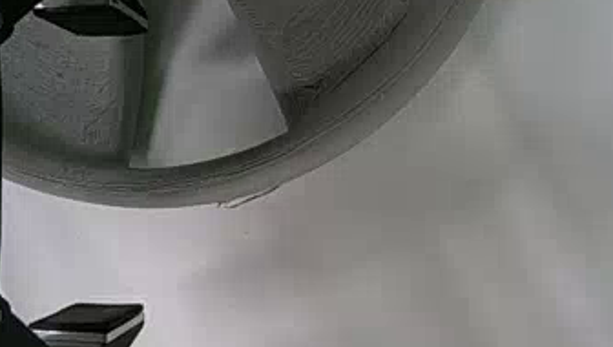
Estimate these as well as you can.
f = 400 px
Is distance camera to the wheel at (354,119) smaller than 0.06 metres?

Nope.

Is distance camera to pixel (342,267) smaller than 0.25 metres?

Yep.

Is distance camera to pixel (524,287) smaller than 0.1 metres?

Nope.

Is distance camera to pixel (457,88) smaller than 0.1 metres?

Nope.

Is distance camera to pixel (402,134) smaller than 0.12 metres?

Nope.

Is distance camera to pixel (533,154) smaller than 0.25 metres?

Yep.

